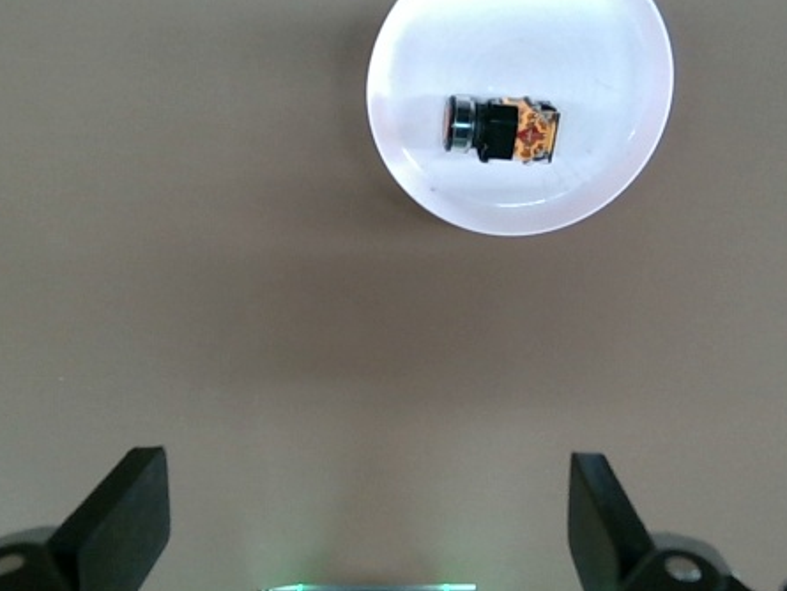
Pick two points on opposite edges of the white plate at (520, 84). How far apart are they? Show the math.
Actual size ≈ 18.4 cm
Opposite edges: (366, 84), (672, 84)
Size in pixels = 672 - 366 = 306 px
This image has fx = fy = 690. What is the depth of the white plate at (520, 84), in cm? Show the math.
Depth = focal length · actual size / size in pixels = 690 · 18.4 / 306 = 41.5 cm
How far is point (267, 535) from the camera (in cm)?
58.0
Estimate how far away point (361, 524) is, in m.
0.576
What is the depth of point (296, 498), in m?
0.564
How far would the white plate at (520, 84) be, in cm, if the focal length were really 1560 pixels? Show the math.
Depth = focal length · actual size / size in pixels = 1560 · 18.4 / 306 = 93.8 cm
